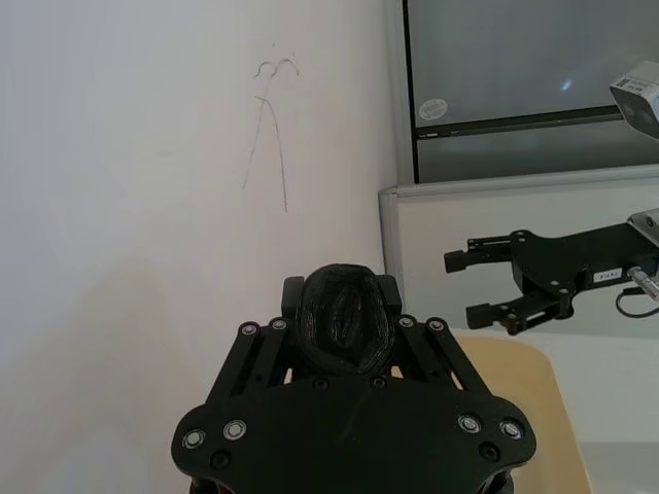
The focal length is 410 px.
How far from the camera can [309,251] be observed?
50.0 cm

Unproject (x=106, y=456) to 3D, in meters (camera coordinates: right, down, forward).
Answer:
(-0.112, 0.105, 0.203)

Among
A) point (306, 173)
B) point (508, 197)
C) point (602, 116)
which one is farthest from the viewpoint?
point (602, 116)

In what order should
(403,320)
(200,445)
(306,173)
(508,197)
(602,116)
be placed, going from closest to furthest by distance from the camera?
(200,445), (403,320), (306,173), (508,197), (602,116)

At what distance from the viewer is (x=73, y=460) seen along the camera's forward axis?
0.18 metres

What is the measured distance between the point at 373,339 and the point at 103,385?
14.4 cm

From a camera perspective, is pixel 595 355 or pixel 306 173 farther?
pixel 595 355

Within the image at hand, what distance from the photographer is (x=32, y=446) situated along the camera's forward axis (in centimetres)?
16.7

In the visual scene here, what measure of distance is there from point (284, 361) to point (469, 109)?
1.26 m

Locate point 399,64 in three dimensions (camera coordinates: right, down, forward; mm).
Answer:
(207, -541, 1184)

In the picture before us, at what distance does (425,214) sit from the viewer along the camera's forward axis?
96.4 cm

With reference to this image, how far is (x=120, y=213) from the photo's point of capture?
0.681ft

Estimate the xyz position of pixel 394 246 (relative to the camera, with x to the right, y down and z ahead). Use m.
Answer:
(0.164, -0.005, 1.005)

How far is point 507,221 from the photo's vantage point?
925 millimetres

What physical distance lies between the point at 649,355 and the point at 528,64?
2.698 ft

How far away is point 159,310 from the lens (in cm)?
24.0

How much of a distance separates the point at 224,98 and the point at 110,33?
0.11 meters

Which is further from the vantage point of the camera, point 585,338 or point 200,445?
point 585,338

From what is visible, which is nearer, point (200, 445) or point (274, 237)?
point (200, 445)

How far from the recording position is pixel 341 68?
62.3cm

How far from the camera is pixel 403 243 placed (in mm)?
996

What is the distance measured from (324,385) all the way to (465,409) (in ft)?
0.12

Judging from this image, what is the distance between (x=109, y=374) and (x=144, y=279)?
0.173 ft
